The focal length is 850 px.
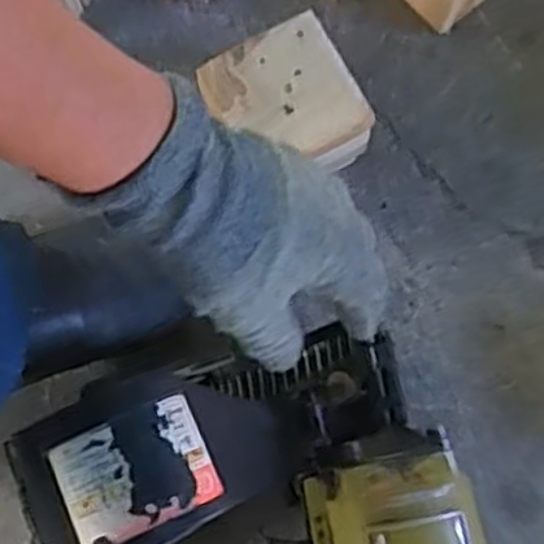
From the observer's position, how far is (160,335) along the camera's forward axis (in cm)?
61.6

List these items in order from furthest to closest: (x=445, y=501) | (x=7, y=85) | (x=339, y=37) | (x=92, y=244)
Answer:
1. (x=339, y=37)
2. (x=92, y=244)
3. (x=445, y=501)
4. (x=7, y=85)

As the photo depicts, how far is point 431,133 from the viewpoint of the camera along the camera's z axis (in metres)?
0.671

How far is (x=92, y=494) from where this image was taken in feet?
1.651

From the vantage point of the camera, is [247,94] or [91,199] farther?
[247,94]

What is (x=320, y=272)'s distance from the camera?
389 millimetres

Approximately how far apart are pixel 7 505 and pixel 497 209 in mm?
430

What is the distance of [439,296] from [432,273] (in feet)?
0.060

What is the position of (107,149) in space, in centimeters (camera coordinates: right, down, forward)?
(-6.5, -4.8, 32.9)

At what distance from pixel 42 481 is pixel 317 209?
0.876 feet

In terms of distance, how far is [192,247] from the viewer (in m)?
0.362

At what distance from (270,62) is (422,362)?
0.248 metres

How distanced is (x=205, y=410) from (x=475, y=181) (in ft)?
0.934

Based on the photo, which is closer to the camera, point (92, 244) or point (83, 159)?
point (83, 159)

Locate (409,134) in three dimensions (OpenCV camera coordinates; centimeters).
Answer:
(10.9, -10.9, 66.8)

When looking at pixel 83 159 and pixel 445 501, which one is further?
pixel 445 501

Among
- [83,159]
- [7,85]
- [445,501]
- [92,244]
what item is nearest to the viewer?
[7,85]

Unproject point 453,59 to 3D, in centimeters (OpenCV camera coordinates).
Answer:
(14.8, -17.3, 68.4)

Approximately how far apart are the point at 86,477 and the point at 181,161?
9.56 inches

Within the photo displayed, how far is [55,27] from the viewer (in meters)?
0.305

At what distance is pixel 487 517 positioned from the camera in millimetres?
620

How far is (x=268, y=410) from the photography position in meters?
0.573

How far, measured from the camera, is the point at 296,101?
1.880 ft
